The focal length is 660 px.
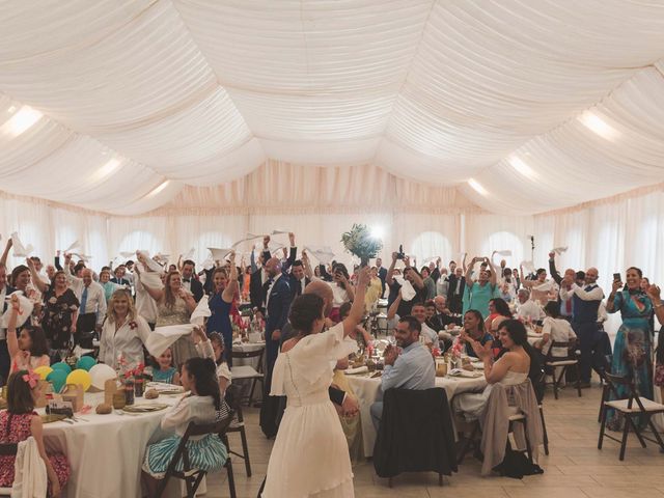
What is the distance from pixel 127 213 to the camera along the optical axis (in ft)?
63.6

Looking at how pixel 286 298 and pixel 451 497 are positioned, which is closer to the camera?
pixel 451 497

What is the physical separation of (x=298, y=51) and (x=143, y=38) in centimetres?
192

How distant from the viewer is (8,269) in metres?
13.6

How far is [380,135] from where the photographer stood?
15734 millimetres

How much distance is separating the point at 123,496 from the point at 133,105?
23.2 ft

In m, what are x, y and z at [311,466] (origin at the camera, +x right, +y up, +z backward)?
(-0.09, -1.02, -3.07)

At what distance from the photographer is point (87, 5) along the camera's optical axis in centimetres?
606

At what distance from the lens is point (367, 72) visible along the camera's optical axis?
9711 mm

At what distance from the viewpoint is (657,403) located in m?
6.14

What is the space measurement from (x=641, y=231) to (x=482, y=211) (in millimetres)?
7488

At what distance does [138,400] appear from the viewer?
14.8 feet

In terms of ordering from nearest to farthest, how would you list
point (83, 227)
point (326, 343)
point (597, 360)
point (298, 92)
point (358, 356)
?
point (326, 343) < point (358, 356) < point (597, 360) < point (298, 92) < point (83, 227)

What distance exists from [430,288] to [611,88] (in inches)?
193

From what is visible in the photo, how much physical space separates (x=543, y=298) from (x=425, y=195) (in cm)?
940

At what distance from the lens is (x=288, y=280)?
7055mm

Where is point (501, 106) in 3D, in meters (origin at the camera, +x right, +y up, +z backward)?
(2.48, 2.09, -9.59)

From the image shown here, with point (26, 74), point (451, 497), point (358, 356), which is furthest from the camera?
point (26, 74)

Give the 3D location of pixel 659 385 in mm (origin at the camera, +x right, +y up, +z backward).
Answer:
(3124, -1302, -6262)

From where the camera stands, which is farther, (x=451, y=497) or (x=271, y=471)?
(x=451, y=497)

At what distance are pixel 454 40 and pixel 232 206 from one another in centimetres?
1363

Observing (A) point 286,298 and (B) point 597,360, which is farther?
(B) point 597,360

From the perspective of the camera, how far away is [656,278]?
12.2 m
